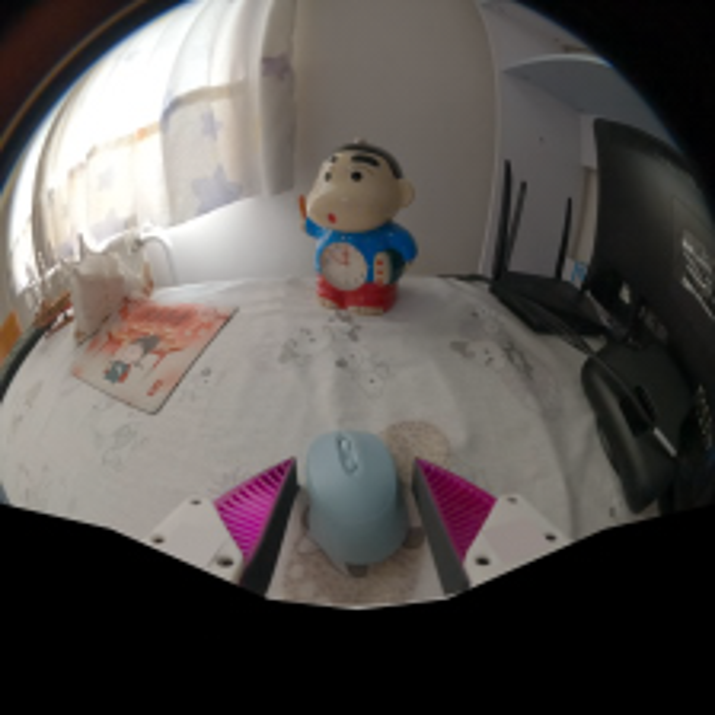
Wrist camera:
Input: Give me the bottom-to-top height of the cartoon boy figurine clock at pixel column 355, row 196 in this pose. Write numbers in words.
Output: Twenty centimetres
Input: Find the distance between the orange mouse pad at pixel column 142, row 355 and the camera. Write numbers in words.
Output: Twenty-nine centimetres
